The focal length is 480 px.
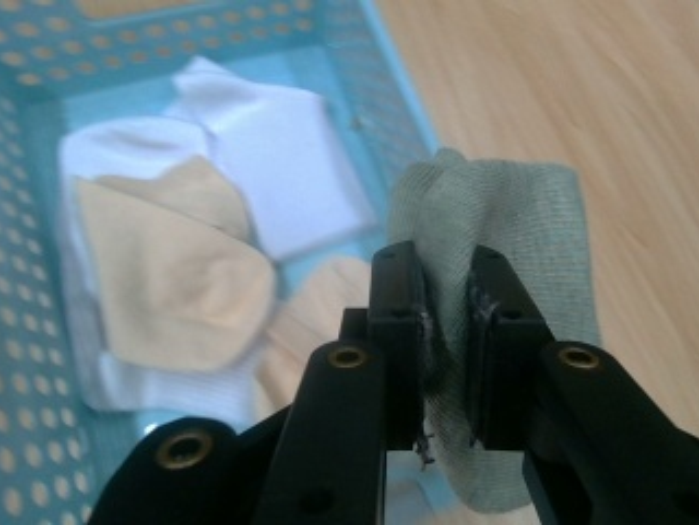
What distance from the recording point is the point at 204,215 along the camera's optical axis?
271 mm

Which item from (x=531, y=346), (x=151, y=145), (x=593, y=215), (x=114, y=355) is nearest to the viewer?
(x=531, y=346)

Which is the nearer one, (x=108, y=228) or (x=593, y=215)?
(x=108, y=228)

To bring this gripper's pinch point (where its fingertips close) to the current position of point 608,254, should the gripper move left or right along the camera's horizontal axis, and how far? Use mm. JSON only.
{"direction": "right", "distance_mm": 154}

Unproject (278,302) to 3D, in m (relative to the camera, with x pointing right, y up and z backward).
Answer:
(-0.039, -0.022, -0.268)

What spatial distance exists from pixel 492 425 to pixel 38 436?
0.205m

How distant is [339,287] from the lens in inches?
10.86

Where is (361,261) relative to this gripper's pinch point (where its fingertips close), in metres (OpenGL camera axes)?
(-0.010, 0.007, -0.174)

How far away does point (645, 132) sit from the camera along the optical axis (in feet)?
1.108

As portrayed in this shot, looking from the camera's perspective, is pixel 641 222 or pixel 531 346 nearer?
pixel 531 346

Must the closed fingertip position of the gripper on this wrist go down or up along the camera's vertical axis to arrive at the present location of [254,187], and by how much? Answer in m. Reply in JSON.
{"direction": "up", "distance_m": 0.051}

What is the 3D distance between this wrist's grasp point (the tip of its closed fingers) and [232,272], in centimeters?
17.3

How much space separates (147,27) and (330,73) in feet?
0.370

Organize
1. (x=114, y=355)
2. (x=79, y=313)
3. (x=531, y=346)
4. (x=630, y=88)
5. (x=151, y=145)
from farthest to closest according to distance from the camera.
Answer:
1. (x=630, y=88)
2. (x=151, y=145)
3. (x=79, y=313)
4. (x=114, y=355)
5. (x=531, y=346)

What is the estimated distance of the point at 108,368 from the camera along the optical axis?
9.54 inches

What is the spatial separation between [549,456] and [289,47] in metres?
0.323

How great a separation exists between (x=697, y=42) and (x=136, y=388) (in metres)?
0.485

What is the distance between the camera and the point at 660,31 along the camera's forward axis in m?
0.372

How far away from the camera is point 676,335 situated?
28.8 centimetres

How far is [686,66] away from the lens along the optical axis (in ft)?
1.190

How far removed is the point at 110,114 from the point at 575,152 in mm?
310

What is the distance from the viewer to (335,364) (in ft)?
0.230

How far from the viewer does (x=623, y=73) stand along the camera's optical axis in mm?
355

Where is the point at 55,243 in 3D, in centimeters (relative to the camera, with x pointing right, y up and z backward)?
(-15.9, 1.0, -27.0)

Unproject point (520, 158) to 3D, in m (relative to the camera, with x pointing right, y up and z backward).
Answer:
(0.120, 0.072, -0.322)

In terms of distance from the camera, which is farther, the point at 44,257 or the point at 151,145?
the point at 151,145

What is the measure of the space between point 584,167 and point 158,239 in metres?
0.279
